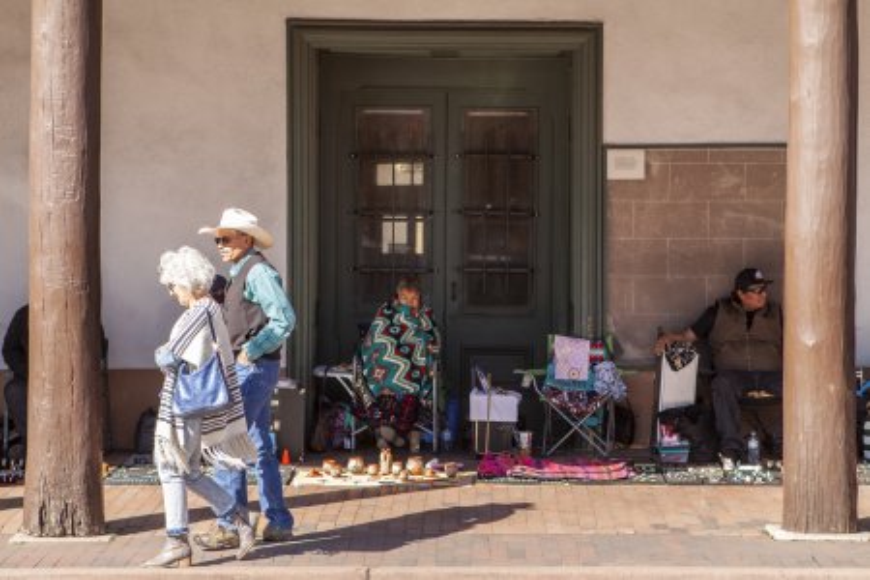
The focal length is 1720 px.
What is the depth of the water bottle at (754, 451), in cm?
1132.0
